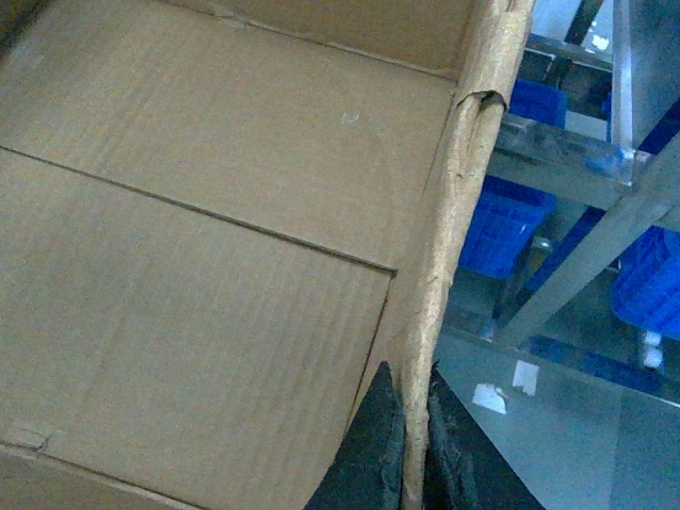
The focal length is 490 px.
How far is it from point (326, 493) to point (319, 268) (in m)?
0.210

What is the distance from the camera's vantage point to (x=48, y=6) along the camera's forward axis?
0.345 meters

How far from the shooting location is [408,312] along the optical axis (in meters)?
0.095

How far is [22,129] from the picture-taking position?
306mm

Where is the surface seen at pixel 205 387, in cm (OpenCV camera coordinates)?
(-6.7, 6.7, 25.1)

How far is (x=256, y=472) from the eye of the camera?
0.236 meters

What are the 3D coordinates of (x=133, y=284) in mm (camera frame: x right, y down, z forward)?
(-111, 16, 270)

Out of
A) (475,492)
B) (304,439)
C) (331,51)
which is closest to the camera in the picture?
(475,492)

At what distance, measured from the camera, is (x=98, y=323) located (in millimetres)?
262

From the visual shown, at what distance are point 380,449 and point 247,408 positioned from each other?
0.189 m

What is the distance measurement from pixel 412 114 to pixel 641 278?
544mm

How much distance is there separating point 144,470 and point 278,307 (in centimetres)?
10.0

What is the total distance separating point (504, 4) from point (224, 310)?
0.652 feet

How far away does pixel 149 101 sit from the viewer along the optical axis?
31.6cm

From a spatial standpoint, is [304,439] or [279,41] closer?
[304,439]

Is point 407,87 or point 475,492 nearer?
point 475,492

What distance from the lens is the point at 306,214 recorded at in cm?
28.5

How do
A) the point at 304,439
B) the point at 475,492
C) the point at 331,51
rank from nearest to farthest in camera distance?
the point at 475,492, the point at 304,439, the point at 331,51

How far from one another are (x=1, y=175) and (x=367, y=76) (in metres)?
0.227

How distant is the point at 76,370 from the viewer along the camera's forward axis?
0.254 meters

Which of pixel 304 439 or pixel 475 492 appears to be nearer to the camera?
pixel 475 492

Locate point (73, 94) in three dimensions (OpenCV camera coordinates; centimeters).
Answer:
(-16.7, -10.1, 31.7)

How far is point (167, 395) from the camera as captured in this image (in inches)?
9.82
